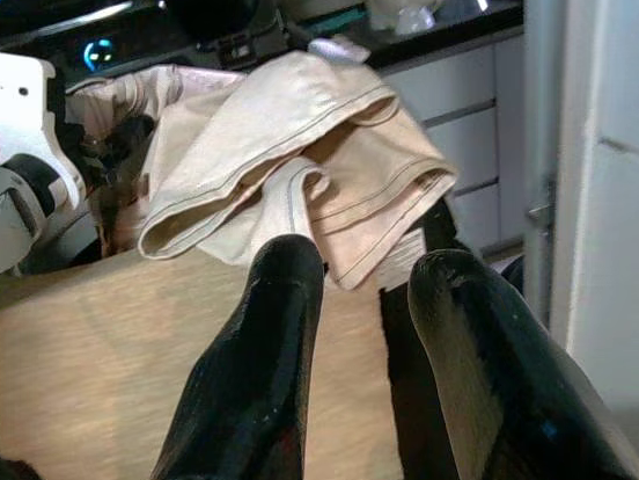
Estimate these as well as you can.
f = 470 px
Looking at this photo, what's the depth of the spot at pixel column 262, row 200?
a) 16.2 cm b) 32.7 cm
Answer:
b) 32.7 cm
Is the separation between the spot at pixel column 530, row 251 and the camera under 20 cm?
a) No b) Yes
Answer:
a) No
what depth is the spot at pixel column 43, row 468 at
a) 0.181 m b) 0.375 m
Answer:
b) 0.375 m
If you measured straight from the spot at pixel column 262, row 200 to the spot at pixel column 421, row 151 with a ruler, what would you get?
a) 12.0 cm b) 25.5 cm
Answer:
a) 12.0 cm
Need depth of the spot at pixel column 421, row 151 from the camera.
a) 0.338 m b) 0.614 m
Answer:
a) 0.338 m
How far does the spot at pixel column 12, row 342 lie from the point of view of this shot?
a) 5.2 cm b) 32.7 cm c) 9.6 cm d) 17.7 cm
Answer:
b) 32.7 cm
